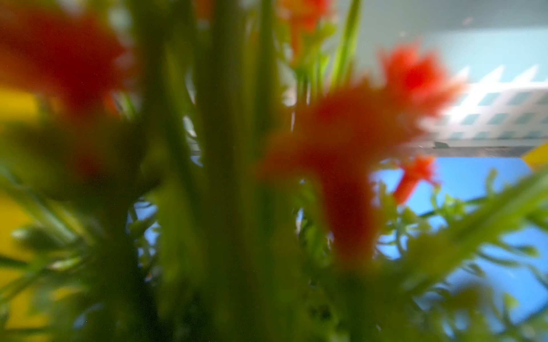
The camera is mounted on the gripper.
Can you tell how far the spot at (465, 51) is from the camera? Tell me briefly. Roughly 32.9 cm.
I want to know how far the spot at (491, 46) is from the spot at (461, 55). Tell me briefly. Approximately 4.2 cm.
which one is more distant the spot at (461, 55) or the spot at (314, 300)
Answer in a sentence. The spot at (461, 55) is more distant.
